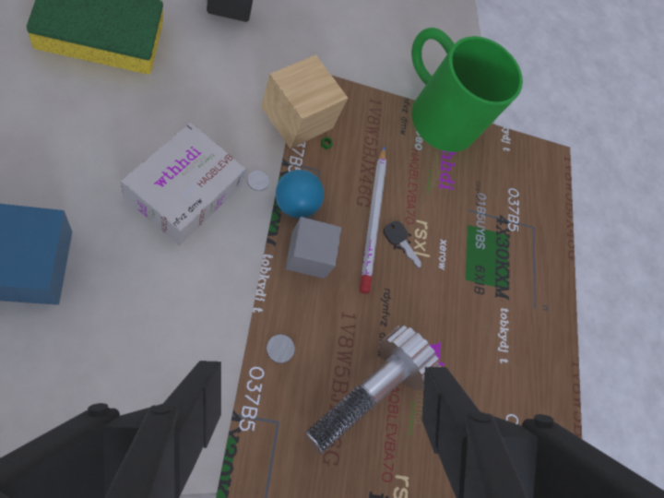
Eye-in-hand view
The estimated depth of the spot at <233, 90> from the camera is 49.8 cm.
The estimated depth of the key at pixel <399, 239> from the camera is 48.6 cm.
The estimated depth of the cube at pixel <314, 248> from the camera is 42.8 cm.
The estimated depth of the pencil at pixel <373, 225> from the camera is 47.8 cm.
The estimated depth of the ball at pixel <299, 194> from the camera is 43.6 cm.
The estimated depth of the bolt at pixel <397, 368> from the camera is 41.2 cm.
